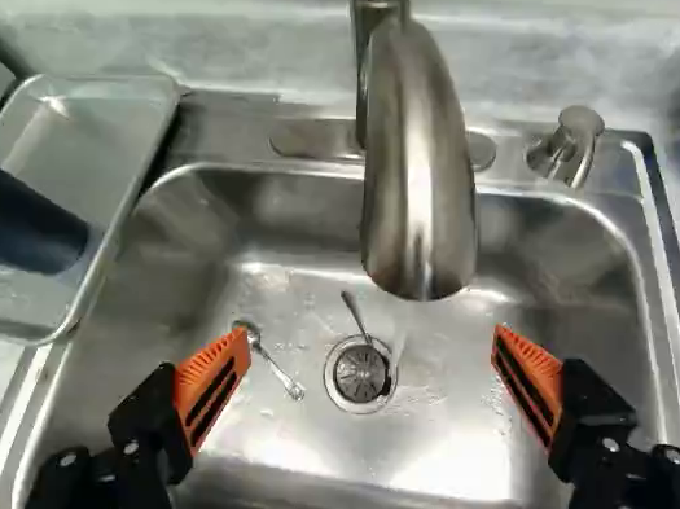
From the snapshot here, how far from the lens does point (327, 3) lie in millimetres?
324

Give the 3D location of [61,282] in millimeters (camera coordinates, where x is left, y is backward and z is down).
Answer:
(281, -336, 30)

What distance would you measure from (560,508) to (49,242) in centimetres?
61.1

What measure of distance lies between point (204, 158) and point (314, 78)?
0.539 ft

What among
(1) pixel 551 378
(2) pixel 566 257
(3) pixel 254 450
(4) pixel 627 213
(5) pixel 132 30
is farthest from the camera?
(3) pixel 254 450

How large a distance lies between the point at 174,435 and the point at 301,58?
38.7 centimetres

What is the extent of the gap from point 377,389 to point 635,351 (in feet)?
1.04

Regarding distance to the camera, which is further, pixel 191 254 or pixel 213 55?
pixel 191 254

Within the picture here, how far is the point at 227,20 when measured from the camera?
0.35 meters

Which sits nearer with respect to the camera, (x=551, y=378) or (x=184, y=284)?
(x=551, y=378)

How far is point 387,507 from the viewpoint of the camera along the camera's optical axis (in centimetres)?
38.5

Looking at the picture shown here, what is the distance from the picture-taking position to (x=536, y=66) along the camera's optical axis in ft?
1.04

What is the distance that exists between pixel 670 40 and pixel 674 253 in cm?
20.9

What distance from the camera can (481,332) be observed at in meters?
0.46

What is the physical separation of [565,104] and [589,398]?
1.236 ft

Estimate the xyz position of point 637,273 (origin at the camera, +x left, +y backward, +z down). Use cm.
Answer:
(-29.0, -27.2, 1.9)

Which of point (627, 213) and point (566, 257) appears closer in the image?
point (627, 213)

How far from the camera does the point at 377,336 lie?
19.14 inches

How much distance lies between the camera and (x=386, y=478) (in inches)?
15.99

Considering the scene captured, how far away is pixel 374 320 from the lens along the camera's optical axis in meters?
0.49

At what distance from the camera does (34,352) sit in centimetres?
31.4

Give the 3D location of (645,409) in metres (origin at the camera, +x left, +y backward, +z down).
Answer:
(-0.263, -0.235, 0.134)

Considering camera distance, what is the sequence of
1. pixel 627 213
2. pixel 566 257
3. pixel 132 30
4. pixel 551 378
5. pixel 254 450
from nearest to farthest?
pixel 551 378 → pixel 627 213 → pixel 566 257 → pixel 132 30 → pixel 254 450
